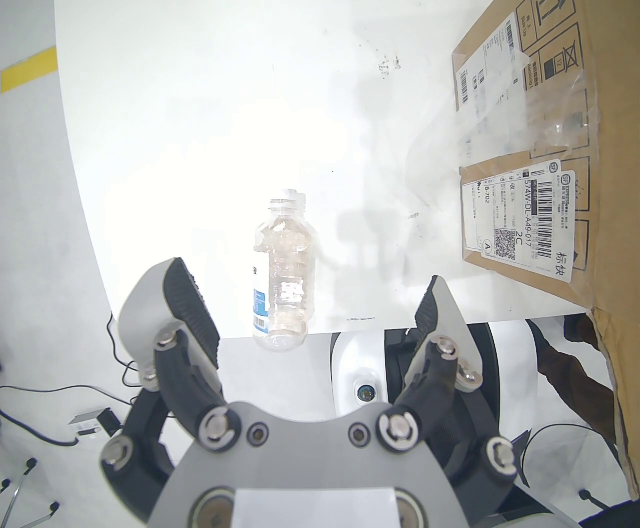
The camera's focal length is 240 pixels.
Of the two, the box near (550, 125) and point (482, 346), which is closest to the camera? The closer one is the box near (550, 125).
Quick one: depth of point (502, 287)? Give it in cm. Looks like 29.6 centimeters.
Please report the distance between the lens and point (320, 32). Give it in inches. About 9.9 inches.
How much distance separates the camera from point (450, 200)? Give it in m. About 0.281 meters.
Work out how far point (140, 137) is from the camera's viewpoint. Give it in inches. It's about 11.4 inches away.
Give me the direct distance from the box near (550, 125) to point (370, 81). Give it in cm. Close to 18.3 centimeters.
